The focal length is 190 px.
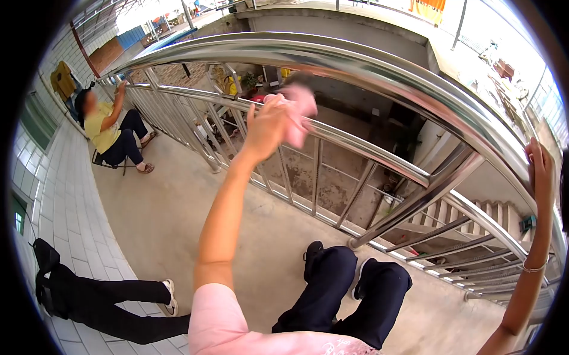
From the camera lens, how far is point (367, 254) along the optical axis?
2.906 ft

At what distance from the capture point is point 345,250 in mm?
486

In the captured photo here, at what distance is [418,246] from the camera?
8.909 ft

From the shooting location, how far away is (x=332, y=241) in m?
0.939

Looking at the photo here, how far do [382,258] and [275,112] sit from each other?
0.958 meters

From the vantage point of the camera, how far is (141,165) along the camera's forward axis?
1353mm

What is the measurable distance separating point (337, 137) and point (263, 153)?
0.143 metres

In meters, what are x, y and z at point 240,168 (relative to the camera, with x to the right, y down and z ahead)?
(-0.077, -0.015, 0.319)

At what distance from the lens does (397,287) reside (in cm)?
38.8

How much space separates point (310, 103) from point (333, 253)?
1.294ft

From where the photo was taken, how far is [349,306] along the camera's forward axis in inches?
28.70

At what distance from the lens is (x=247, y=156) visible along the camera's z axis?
0.319 meters

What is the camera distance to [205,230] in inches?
11.56

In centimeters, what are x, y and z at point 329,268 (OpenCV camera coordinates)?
(11.8, 24.3, 44.4)

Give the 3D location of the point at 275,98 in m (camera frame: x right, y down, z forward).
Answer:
(-0.020, -0.167, 0.366)
